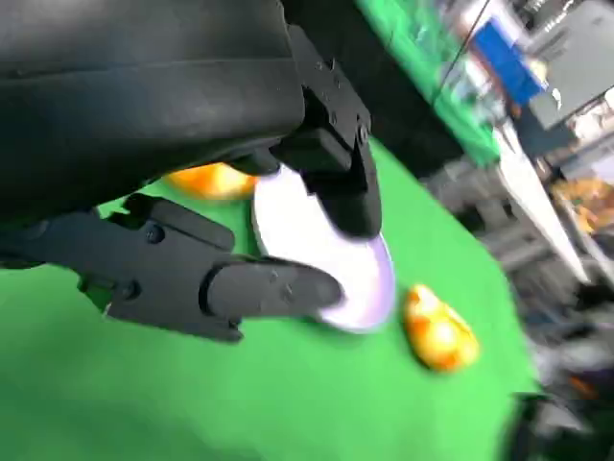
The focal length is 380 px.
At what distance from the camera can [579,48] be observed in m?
1.296

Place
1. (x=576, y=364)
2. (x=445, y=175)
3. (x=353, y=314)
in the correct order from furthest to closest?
(x=576, y=364), (x=445, y=175), (x=353, y=314)

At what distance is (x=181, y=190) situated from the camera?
0.308 metres

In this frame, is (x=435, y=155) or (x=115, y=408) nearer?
(x=115, y=408)

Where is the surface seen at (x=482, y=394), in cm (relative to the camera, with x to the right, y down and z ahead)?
(22.5, 21.6, 49.6)

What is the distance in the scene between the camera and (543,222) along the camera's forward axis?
1.172 metres

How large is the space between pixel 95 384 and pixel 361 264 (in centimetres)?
29.5

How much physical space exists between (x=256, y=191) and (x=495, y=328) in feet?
1.638

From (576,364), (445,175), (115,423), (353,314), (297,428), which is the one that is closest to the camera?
(115,423)

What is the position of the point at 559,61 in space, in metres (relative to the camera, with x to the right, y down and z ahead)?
(0.882, -0.609, 1.332)

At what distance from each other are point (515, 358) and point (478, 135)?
60.2cm

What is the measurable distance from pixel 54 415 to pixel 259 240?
18.8 cm

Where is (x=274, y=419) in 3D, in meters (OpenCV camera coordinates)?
(-0.027, 0.134, 0.269)

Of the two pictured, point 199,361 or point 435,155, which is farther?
point 435,155

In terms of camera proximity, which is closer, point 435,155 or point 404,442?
point 404,442

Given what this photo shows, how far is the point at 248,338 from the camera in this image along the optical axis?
285mm

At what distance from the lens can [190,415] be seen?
9.04 inches

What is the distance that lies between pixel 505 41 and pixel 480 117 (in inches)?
7.80

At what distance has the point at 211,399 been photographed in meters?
0.244

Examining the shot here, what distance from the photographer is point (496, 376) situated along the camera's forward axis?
1.801 feet

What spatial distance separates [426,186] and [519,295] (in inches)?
96.53

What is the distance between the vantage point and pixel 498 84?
1.026 metres

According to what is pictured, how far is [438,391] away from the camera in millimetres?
429
